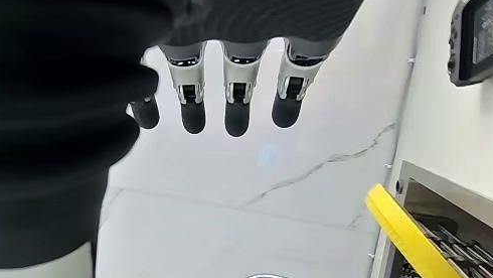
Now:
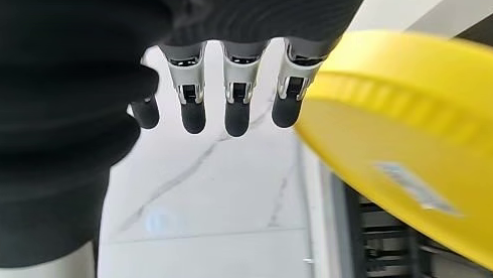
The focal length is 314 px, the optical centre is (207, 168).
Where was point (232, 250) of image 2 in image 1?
[318, 233]
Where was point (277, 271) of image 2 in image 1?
[346, 256]
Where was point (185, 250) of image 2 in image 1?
[286, 224]
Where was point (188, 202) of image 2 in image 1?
[296, 196]
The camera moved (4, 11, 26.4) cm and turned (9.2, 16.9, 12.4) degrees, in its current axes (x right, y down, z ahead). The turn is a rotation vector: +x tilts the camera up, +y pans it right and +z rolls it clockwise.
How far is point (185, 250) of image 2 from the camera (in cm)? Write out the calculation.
Same point in image 1: (286, 224)
Lens distortion: small
Corrected for the turn = (286, 224) rotated by (-9.2, -16.9, -12.4) degrees = (209, 266)
Disparity in x = 209 - 185 = 24 px
Pixels from centre = 209 - 207 = 2 px
Depth = (focal length * move right - pixels from centre * move ahead) / disparity = (314 * 4 - 2 * 26.4) / 24 = (1256 - 52.8) / 24 = 1203.2 / 24 = 50.1 cm
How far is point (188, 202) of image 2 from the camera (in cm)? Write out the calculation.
Same point in image 1: (296, 196)
Lens distortion: small
Corrected for the turn = (296, 196) rotated by (-9.2, -16.9, -12.4) degrees = (212, 236)
Disparity in y = 236 - 202 = 34 px
Pixels from centre = 236 - 168 = 68 px
Depth = (focal length * move down - pixels from centre * move ahead) / disparity = (314 * 11 - 68 * 26.4) / 34 = (3454 - 1795.2) / 34 = 1658.8 / 34 = 48.8 cm
